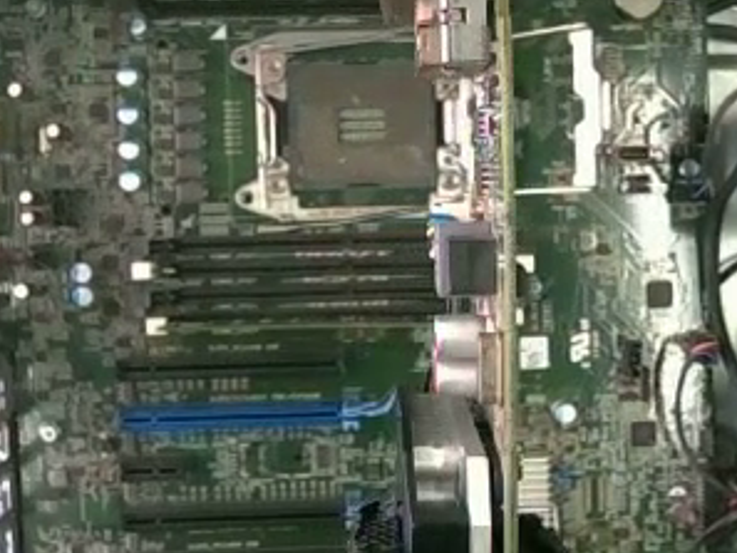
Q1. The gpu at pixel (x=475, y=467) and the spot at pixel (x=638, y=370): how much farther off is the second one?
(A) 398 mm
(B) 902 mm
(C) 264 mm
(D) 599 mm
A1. C

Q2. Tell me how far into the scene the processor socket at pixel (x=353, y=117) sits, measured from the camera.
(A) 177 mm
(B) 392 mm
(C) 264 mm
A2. B

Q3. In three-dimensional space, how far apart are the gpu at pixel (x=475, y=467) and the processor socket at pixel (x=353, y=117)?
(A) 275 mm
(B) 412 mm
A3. A

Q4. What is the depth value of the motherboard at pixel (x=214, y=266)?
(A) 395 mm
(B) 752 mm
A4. A

